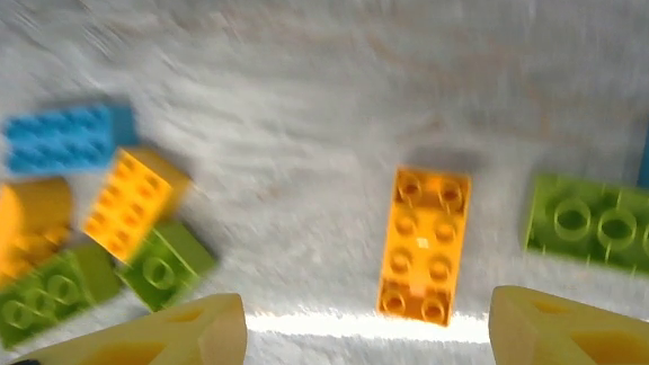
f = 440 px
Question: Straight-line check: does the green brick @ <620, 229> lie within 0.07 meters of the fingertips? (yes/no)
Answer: no

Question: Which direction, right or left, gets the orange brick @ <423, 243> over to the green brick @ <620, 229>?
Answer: right

